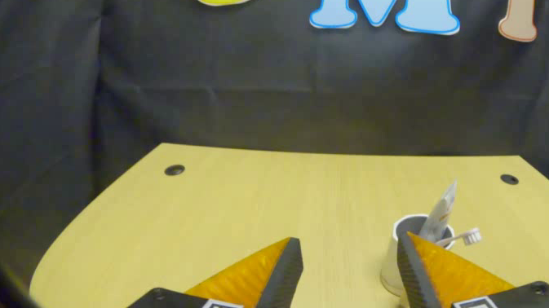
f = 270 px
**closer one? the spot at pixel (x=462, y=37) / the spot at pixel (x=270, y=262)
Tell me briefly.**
Pretty sure it's the spot at pixel (x=270, y=262).

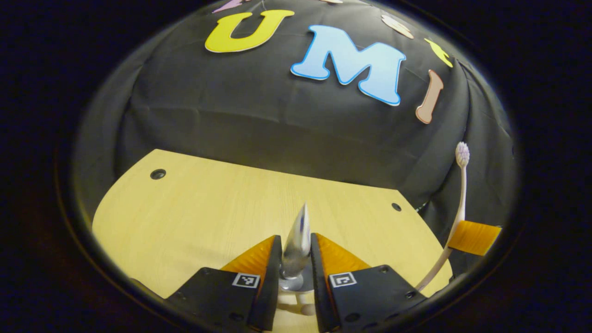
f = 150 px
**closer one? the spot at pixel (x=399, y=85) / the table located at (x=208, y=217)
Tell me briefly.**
Pretty sure it's the table located at (x=208, y=217).

